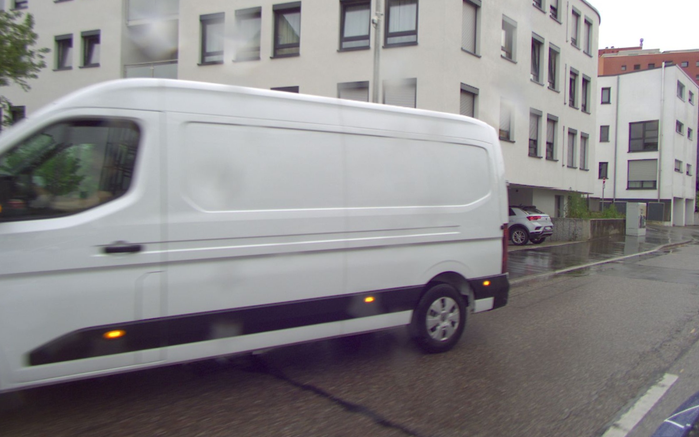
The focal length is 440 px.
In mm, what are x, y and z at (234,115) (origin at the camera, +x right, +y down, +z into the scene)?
(-930, -799, 3477)

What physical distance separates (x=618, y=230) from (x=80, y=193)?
23.0 metres

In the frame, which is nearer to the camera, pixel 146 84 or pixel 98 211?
pixel 98 211

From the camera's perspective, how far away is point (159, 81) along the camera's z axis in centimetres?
321

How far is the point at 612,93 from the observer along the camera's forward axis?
35.6 metres

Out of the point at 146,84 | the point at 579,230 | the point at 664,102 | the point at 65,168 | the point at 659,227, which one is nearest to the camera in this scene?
the point at 65,168

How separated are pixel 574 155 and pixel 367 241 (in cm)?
2111

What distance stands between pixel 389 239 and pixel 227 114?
184 centimetres

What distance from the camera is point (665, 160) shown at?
109ft

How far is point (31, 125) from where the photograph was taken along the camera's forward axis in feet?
9.19

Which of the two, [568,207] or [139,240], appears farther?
[568,207]

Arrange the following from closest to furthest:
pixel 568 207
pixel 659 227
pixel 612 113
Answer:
pixel 568 207 → pixel 659 227 → pixel 612 113

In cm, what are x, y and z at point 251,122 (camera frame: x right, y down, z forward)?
(-81, -76, 355)

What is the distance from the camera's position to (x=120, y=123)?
122 inches

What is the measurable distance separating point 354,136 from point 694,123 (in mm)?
43066

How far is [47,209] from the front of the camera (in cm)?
281

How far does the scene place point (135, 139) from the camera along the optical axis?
312cm

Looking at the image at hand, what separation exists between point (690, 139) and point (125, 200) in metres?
43.5

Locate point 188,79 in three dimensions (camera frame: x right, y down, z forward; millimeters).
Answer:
(-1263, -1047, 3346)

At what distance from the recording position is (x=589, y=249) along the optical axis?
1912 cm

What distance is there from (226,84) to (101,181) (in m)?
1.21

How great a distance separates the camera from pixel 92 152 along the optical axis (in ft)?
9.73
